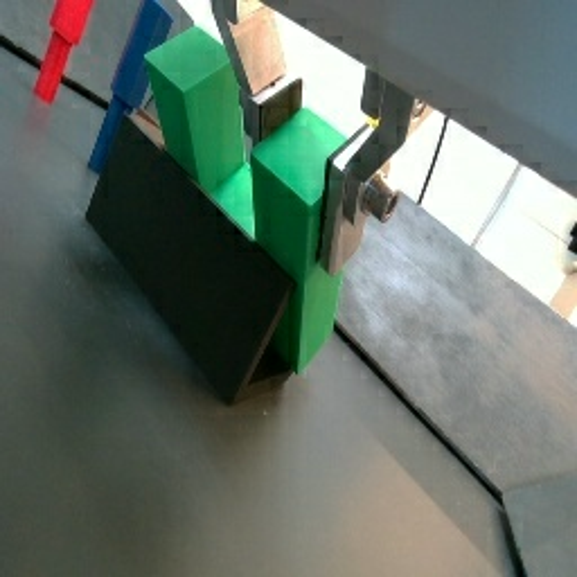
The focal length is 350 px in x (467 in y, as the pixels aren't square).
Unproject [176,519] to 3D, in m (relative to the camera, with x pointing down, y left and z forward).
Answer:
(0.047, 0.029, 0.096)

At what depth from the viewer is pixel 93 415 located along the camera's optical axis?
4.07 inches

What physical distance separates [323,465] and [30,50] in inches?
17.11

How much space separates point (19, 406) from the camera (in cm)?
9.1

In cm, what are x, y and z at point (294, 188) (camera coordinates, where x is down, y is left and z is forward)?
(-2.6, -0.4, 12.1)

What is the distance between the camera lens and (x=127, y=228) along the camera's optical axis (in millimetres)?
181

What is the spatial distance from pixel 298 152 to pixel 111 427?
0.09m

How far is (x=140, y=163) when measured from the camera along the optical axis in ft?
0.58

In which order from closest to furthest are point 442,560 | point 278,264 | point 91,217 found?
point 278,264
point 442,560
point 91,217

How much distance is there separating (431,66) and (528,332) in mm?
404

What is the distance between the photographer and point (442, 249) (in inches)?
16.96

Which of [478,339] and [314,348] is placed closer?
[314,348]

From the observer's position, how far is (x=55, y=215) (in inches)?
6.92

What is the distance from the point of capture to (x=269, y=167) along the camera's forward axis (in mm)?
125

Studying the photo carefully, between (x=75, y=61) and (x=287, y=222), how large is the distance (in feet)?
1.39

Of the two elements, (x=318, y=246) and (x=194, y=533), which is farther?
(x=318, y=246)

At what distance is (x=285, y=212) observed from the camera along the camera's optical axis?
0.13m

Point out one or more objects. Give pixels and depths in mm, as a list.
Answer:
- small dark olive-brown box-like fixture (194, 282): 162 mm
